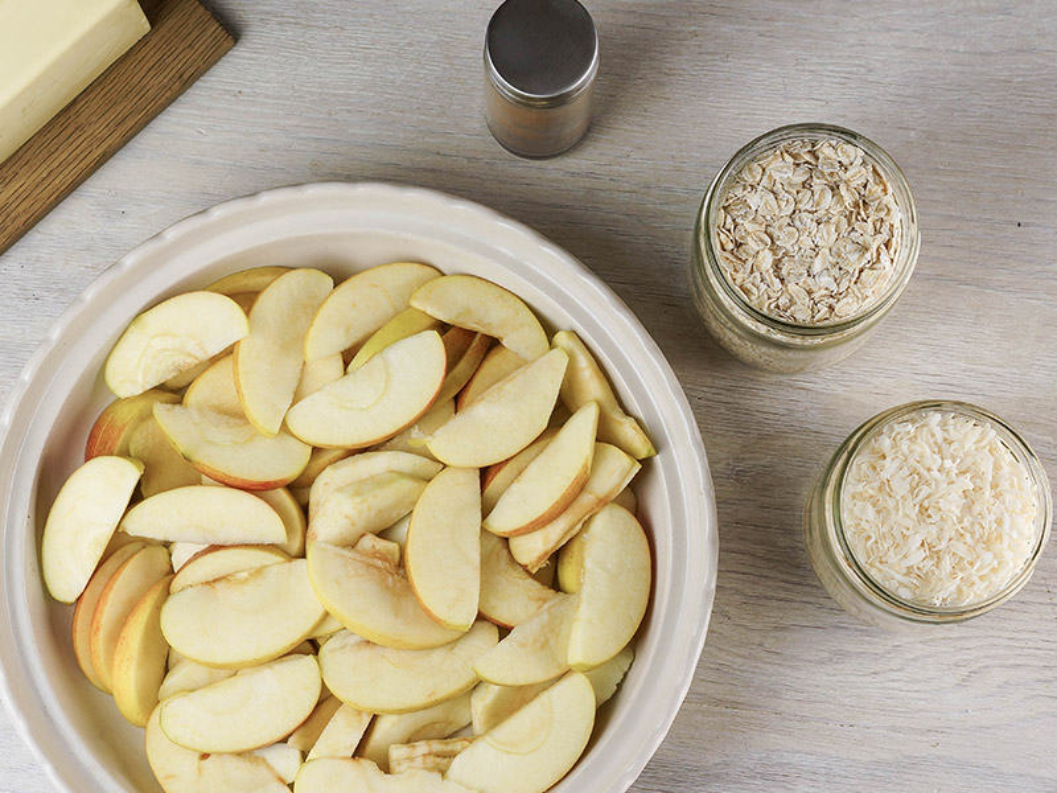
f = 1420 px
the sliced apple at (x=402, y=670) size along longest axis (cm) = 6.8
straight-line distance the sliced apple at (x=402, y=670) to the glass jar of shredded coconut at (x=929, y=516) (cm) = 20.8
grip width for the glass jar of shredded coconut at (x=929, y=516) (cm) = 9.2
